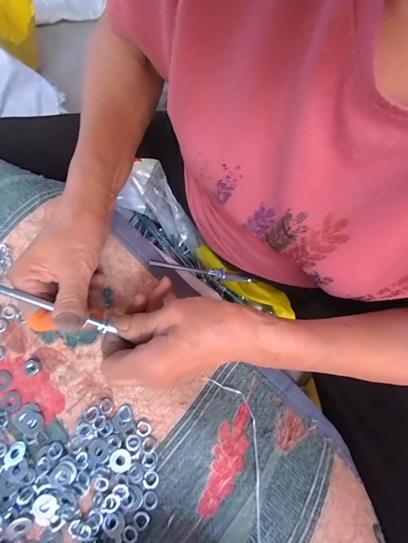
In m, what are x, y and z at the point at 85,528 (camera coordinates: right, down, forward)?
(-0.100, 0.216, 0.235)

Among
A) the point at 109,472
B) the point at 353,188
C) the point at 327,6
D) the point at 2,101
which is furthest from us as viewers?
the point at 2,101

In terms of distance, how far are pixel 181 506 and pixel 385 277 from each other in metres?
0.256

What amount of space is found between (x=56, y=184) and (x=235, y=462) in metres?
0.358

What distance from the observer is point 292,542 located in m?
0.227

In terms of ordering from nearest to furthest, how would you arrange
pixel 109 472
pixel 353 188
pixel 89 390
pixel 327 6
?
pixel 327 6, pixel 353 188, pixel 109 472, pixel 89 390

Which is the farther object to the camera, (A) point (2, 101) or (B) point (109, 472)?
(A) point (2, 101)

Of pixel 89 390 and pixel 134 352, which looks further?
pixel 89 390

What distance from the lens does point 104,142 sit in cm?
26.4

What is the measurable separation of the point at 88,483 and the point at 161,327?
0.525 feet

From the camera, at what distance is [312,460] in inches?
10.35

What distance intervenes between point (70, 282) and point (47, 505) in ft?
0.638

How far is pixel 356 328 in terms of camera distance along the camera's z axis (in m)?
0.229

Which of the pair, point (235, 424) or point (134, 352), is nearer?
point (134, 352)

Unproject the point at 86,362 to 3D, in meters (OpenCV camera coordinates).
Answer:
(-0.116, 0.090, 0.276)

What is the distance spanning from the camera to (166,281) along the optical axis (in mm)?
252

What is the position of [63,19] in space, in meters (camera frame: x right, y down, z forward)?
(-0.570, -1.024, 1.141)

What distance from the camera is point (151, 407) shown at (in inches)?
10.36

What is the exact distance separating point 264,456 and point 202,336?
145 millimetres

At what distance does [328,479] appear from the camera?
25.8cm

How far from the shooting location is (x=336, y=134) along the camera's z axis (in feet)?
0.575

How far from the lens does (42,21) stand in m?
1.127

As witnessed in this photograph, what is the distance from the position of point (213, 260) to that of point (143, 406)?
0.705ft
